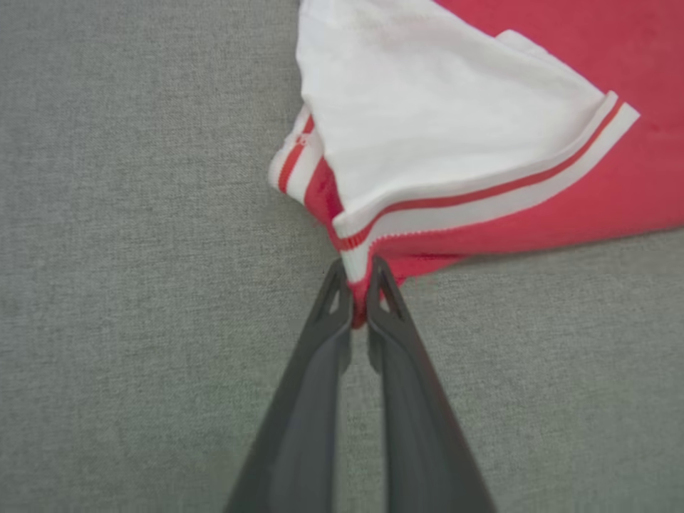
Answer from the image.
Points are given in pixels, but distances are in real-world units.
Going straight from the spot at pixel [505, 351] to the spot at pixel [187, 392] covers 12.3 cm.
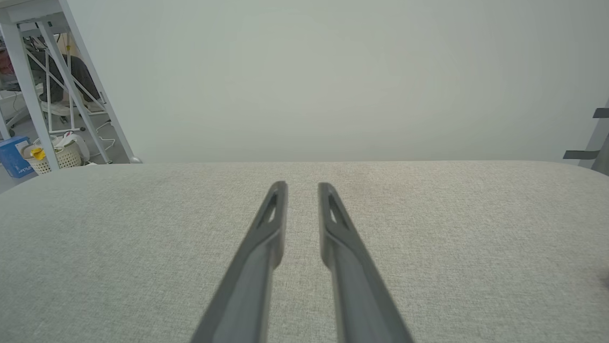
Going straight from the spot at pixel [407, 298] to the spot at pixel [375, 37] covers 40.8 cm.
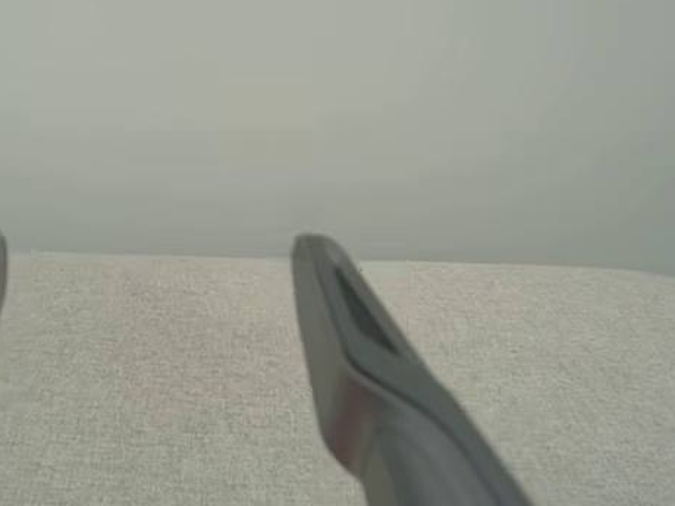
Going straight from the spot at pixel [536, 431] to the spot at pixel [521, 445] covers 1.3 cm.
